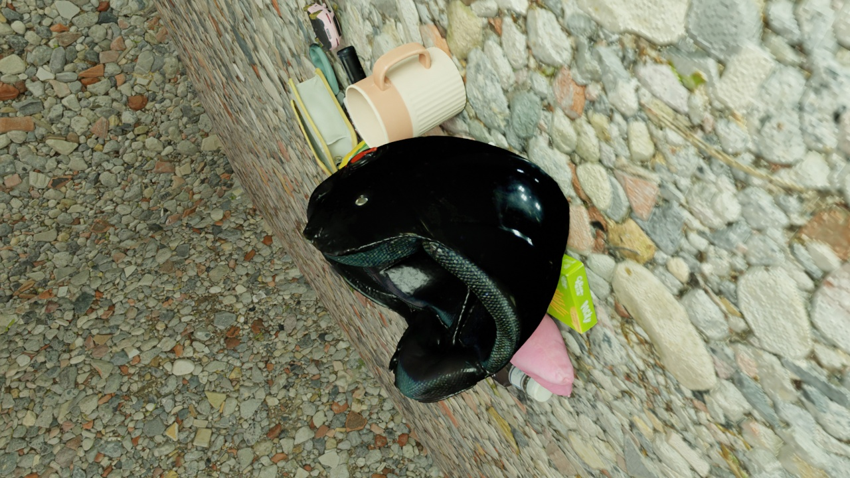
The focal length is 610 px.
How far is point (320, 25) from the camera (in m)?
0.847
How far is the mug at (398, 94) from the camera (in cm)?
64.7
